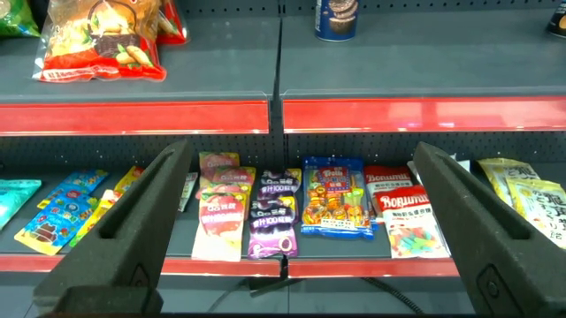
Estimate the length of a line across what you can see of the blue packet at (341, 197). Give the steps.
Real size ≈ 14.7 cm
Endpoints: (305, 196), (366, 198)
Apparent size = sqrt((366 - 305)^2 + (198 - 196)^2) = 61 px
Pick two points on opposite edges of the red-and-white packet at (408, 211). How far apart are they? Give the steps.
Real size ≈ 16.5 cm
Endpoints: (402, 187), (421, 257)
Apparent size = sqrt((421 - 402)^2 + (257 - 187)^2) = 73 px
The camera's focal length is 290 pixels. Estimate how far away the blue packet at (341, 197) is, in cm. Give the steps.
Depth = focal length * real size / apparent size = 290 * 14.7 / 61 = 69.9 cm
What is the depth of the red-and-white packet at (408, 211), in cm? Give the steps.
Depth = focal length * real size / apparent size = 290 * 16.5 / 73 = 65.5 cm
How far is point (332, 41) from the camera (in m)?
0.459
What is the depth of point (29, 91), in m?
0.376
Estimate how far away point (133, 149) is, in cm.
82.2
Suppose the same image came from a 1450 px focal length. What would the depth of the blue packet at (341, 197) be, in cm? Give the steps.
Depth = focal length * real size / apparent size = 1450 * 14.7 / 61 = 349.4 cm
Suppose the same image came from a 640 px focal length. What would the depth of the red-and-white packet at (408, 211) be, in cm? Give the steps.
Depth = focal length * real size / apparent size = 640 * 16.5 / 73 = 144.7 cm
